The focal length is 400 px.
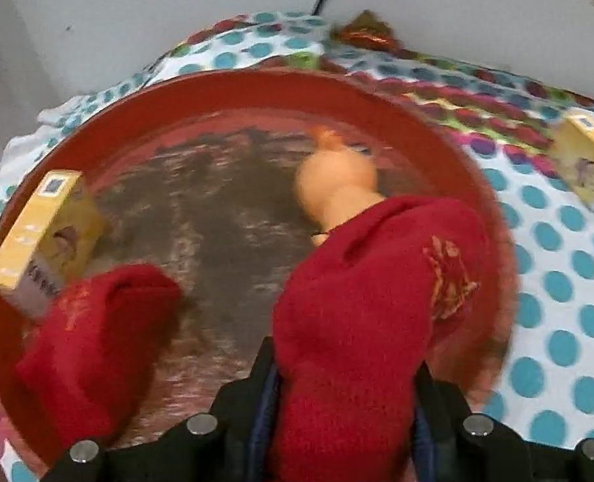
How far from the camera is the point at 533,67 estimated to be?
0.350m

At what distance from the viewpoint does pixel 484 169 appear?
0.279 metres

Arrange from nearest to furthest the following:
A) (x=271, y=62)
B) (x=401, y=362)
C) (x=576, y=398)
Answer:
1. (x=401, y=362)
2. (x=576, y=398)
3. (x=271, y=62)

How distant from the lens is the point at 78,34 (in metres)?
0.537

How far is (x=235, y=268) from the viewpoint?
0.237m

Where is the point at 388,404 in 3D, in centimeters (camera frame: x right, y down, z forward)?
(2.1, 3.9, 8.7)

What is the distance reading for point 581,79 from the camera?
0.330m

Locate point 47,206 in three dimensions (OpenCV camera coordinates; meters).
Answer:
(-0.151, -0.020, 0.206)

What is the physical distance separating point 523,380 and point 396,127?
0.631ft

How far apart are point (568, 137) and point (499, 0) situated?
176 millimetres

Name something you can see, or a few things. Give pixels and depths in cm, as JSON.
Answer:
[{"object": "rolled red sock", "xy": [371, 313], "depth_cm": 10.2}, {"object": "yellow box", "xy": [42, 241], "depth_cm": 19.6}, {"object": "orange toy duck", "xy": [332, 183], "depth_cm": 21.3}, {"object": "round red tray", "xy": [241, 92], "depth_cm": 31.6}]

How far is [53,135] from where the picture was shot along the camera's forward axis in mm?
570

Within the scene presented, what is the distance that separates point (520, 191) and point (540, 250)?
0.177 ft

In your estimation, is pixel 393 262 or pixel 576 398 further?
pixel 576 398

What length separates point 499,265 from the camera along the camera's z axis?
0.616 feet

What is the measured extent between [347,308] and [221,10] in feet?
1.538

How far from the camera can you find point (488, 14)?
1.080ft

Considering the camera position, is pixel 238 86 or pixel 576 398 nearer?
pixel 576 398
